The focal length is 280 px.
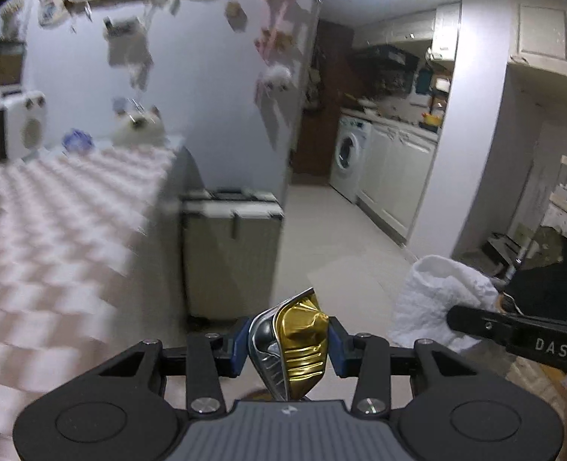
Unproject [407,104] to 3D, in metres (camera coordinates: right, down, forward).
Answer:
(1.268, -1.342, 2.511)

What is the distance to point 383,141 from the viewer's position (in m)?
2.213

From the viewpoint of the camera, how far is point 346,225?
89.50 inches

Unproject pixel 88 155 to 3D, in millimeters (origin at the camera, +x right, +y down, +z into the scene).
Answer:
(-539, -222, 625)

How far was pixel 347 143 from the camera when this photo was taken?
108.85 inches

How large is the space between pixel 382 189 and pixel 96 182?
217.2 centimetres

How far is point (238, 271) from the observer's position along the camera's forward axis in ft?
3.331

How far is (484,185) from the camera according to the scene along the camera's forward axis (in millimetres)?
1275

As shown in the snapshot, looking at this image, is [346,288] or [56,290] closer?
[56,290]

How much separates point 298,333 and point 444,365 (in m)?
0.072

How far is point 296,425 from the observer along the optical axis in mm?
51

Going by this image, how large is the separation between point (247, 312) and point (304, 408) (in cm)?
112.0

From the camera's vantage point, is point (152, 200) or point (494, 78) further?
point (494, 78)

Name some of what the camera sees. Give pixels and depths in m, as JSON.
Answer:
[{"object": "pale suitcase", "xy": [233, 254], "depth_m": 0.974}, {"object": "washing machine", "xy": [349, 160], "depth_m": 2.736}]

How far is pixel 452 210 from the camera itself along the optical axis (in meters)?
1.485

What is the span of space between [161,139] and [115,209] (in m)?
0.526

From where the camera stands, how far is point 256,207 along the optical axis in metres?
0.976

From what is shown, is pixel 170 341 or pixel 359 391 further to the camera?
pixel 170 341
